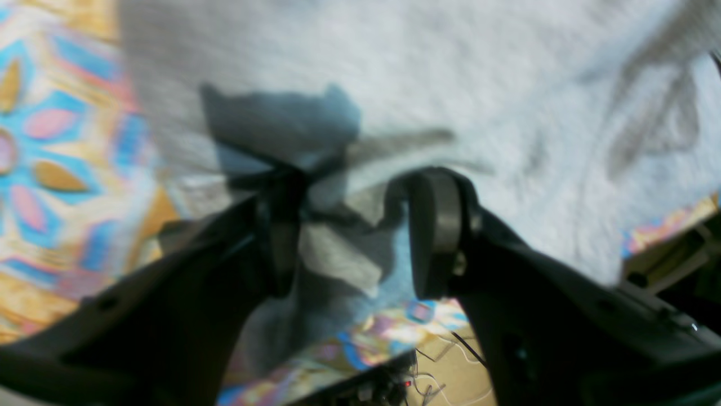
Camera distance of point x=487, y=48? 11.2 cm.
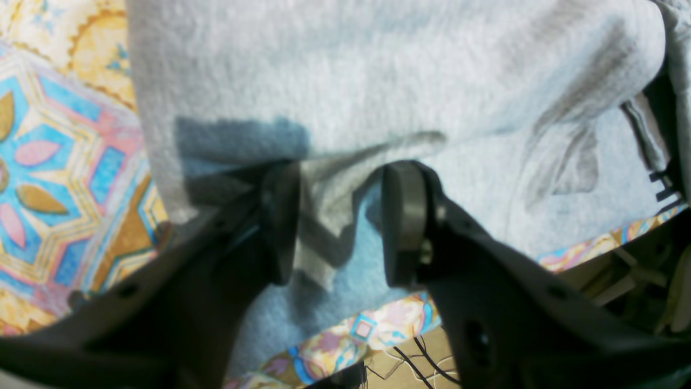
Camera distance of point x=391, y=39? 9.9 cm.
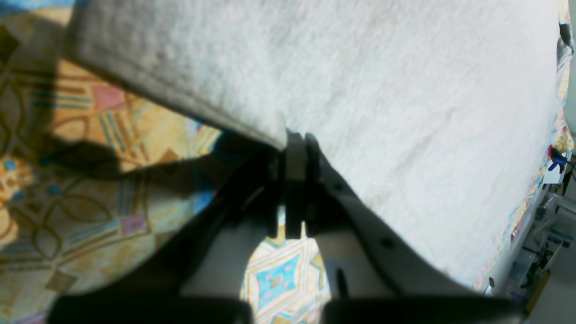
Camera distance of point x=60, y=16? 6.1 cm.
